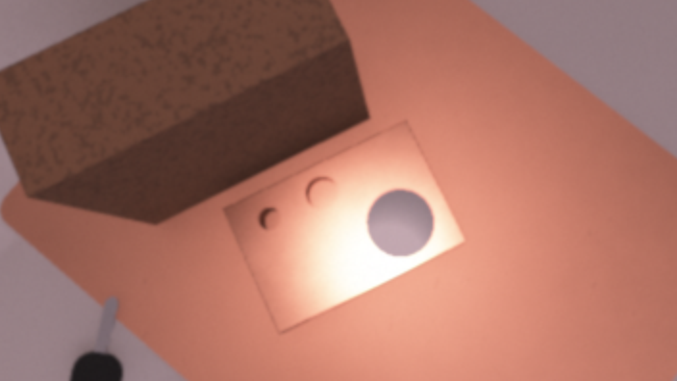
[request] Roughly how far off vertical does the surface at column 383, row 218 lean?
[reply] About 90 deg.
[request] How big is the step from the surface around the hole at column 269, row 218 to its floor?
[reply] About 20 mm.
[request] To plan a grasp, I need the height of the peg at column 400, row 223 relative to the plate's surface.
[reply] About 6 mm.
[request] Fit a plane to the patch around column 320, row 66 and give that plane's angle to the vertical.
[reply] About 0 deg.
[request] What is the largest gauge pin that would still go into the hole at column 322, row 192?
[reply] About 17 mm.
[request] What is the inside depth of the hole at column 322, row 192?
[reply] About 14 mm.
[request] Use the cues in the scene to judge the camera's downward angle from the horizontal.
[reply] About 82 deg.
